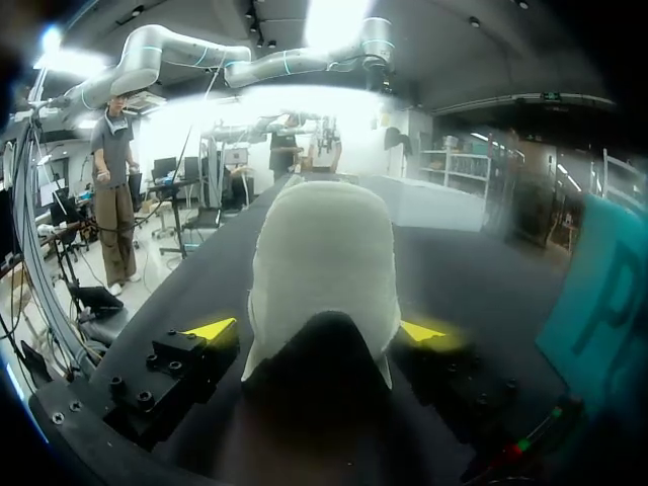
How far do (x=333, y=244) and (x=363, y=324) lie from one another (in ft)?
0.113

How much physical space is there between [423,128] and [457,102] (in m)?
1.271

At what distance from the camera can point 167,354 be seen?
0.060m

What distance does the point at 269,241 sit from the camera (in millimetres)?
74

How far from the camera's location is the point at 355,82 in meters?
3.642

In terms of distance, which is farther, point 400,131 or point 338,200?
point 400,131

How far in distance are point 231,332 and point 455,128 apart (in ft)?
18.369

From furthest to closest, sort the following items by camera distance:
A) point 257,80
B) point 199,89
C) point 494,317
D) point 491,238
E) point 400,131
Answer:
point 400,131
point 199,89
point 257,80
point 491,238
point 494,317

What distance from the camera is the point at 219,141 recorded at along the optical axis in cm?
169.2

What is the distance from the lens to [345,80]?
3.610 m

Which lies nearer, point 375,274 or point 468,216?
point 375,274

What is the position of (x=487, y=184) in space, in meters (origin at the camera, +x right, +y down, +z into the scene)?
(2.614, -0.938, 2.408)

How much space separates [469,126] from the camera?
3282 millimetres

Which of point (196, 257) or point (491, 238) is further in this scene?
point (491, 238)

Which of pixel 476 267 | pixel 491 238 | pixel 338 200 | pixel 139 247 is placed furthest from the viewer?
pixel 139 247

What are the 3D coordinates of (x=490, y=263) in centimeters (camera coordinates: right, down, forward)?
(31.0, 3.2, 28.8)

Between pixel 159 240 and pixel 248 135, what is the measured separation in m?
1.838

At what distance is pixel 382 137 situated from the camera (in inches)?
167.96

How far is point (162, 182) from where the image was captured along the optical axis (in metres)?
1.644

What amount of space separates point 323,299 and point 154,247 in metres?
2.791

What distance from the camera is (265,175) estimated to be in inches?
175.28

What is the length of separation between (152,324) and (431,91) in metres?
5.345

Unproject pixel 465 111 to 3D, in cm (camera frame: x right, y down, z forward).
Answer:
(314.1, -284.2, 303.8)
